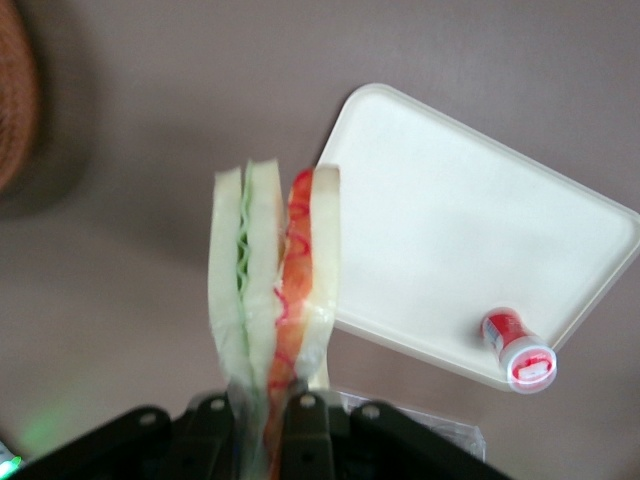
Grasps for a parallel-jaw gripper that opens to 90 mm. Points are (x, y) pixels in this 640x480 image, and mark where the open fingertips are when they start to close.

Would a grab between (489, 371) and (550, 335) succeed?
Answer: Yes

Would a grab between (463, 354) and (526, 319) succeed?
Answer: No

